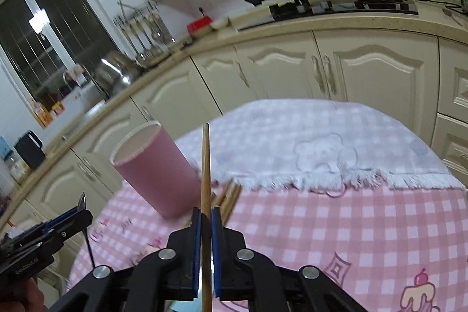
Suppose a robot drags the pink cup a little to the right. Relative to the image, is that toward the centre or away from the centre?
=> toward the centre
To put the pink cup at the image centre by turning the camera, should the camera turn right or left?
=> left
